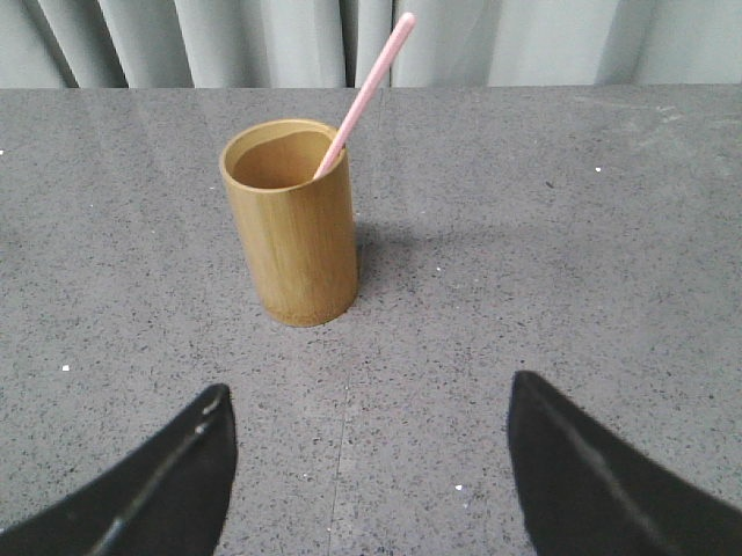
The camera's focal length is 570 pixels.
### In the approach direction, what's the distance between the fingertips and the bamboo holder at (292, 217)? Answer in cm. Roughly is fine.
approximately 24 centimetres

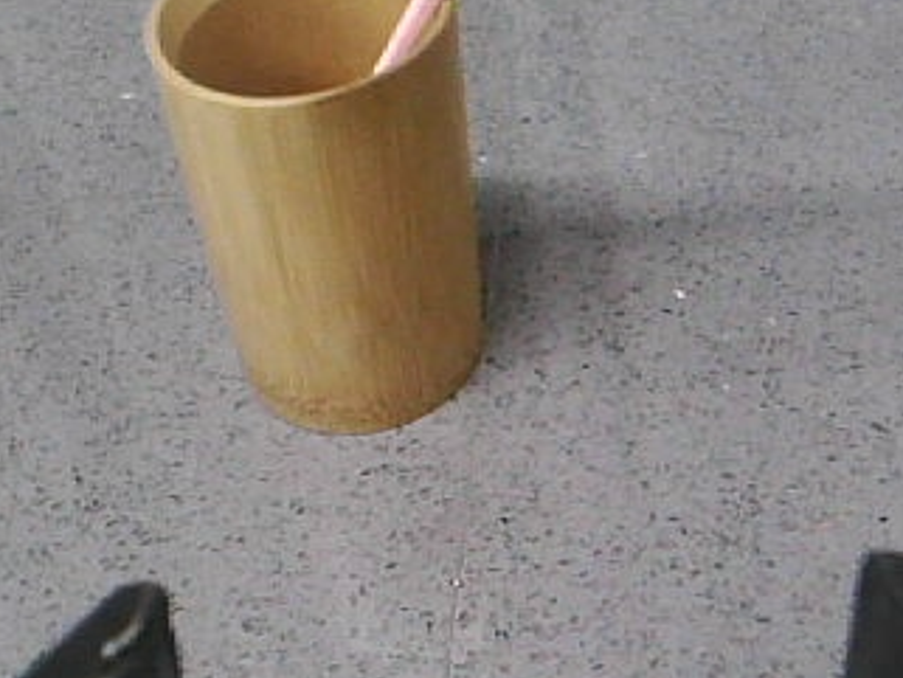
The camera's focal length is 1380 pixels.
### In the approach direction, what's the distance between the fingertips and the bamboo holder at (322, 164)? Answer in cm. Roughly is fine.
approximately 24 centimetres

